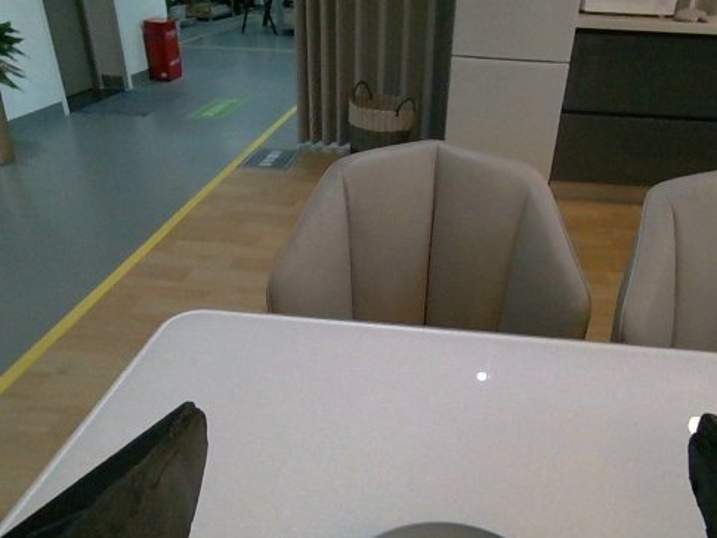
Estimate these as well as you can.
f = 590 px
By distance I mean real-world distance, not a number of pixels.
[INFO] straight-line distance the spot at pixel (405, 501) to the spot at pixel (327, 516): 0.072m.
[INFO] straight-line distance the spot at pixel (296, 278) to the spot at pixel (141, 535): 0.783m.
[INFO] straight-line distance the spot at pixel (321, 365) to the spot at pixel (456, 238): 0.289m.
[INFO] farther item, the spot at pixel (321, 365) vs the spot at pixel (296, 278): The spot at pixel (296, 278).
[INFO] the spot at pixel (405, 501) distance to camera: 0.522m.
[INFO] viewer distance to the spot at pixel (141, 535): 0.078m.
